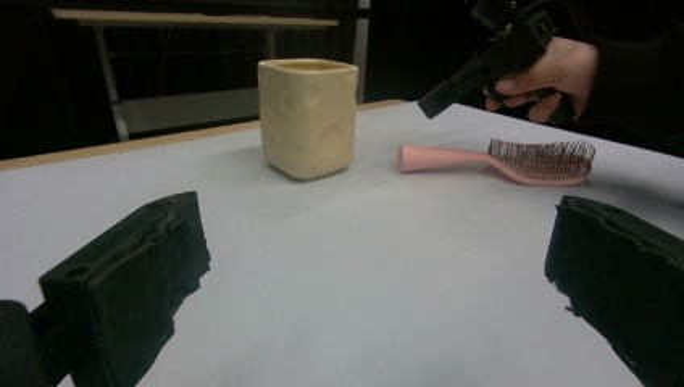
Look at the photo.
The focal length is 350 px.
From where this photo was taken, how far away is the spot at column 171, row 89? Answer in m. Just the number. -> 1.76
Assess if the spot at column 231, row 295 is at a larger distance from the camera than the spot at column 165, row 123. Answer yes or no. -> No.
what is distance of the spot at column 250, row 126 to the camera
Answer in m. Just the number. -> 0.57
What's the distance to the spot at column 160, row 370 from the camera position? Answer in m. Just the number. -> 0.17
